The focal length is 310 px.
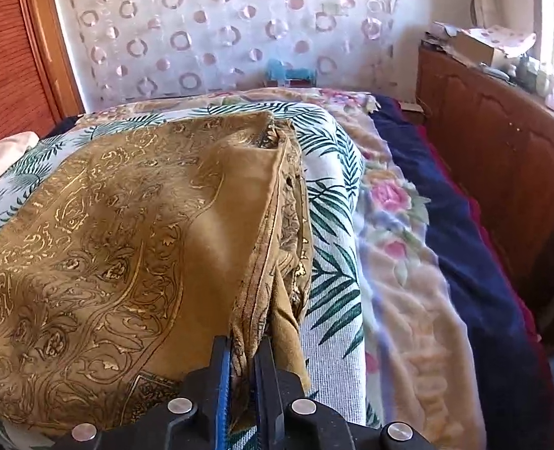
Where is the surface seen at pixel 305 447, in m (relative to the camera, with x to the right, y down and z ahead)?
(0.009, 0.054, 0.065)

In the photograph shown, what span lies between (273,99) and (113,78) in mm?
1426

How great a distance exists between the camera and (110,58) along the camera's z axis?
1.807 m

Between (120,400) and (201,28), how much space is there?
7.026 feet

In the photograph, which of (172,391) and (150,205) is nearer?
(172,391)

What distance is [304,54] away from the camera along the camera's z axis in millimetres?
1823

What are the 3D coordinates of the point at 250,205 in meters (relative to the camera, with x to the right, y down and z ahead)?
(-0.016, -0.012, 0.194)

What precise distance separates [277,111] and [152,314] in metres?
0.349

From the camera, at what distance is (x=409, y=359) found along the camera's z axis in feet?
1.318

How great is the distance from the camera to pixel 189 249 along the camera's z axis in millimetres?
172

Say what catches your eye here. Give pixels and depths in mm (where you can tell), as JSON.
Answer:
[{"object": "dark blue cover", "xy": [462, 251], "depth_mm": 580}, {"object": "floral blanket", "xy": [407, 287], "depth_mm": 517}, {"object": "wooden cabinet", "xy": [513, 135]}]

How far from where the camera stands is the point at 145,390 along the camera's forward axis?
117mm

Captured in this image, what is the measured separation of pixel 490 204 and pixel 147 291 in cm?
148.4

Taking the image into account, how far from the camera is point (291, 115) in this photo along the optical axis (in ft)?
1.327

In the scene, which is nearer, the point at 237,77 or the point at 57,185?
the point at 57,185

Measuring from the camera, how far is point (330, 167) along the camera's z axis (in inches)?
11.39

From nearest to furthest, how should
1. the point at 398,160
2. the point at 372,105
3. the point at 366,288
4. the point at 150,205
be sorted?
the point at 150,205, the point at 366,288, the point at 398,160, the point at 372,105

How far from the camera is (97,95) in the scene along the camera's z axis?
1992mm
